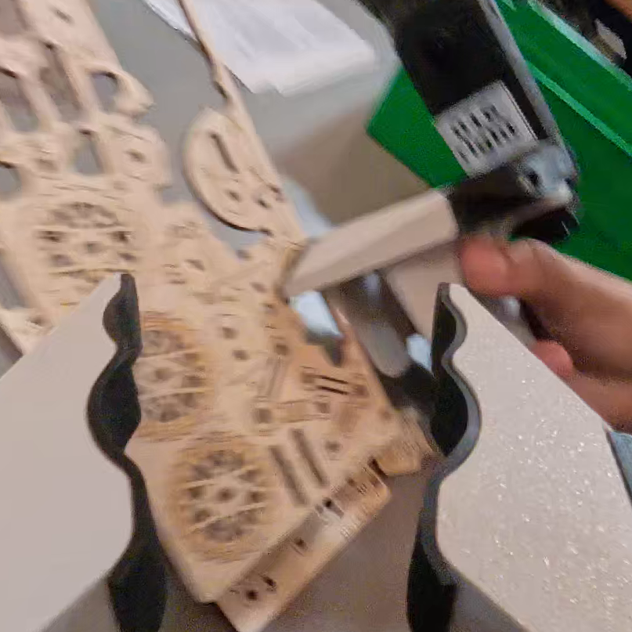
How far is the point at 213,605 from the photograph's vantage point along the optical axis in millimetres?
188

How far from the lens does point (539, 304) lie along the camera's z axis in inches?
9.94

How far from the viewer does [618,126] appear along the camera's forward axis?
1.877 feet

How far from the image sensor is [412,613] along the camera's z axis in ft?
0.285

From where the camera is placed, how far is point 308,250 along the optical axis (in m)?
0.201

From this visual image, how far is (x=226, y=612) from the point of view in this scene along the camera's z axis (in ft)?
0.611

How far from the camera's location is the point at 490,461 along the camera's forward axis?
0.085m

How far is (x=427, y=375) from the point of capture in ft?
1.015

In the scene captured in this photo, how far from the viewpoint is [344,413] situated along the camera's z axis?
199mm
